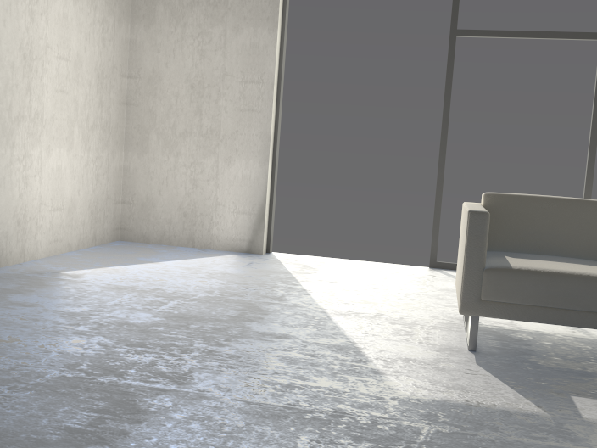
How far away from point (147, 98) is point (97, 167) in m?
0.75

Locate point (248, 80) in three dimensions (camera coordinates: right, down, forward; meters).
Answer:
(-0.38, -1.09, 5.72)

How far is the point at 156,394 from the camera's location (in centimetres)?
233

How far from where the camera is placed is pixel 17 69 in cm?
435

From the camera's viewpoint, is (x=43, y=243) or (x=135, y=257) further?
(x=135, y=257)

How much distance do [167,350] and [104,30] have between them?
11.0ft

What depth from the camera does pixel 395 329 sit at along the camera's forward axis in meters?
3.52

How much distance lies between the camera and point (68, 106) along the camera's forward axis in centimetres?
499

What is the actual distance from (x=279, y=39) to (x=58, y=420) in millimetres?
4204

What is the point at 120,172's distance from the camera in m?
5.93

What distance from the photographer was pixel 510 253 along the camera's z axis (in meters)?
3.62

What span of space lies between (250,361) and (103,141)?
10.7ft

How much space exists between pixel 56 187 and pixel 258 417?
10.5 feet

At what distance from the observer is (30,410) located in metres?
2.09

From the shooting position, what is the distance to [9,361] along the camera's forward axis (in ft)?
8.30

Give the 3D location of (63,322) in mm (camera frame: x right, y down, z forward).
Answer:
(-1004, 418, 3154)

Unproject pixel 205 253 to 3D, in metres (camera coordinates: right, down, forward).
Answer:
(-0.70, 0.22, 5.64)

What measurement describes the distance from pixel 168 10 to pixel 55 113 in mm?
1459

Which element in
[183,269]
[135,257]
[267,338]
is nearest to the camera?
[267,338]

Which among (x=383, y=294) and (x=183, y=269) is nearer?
(x=383, y=294)

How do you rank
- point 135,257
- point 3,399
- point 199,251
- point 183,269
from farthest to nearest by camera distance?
point 199,251 → point 135,257 → point 183,269 → point 3,399

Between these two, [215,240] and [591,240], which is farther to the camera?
[215,240]

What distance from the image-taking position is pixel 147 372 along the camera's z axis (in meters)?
2.54
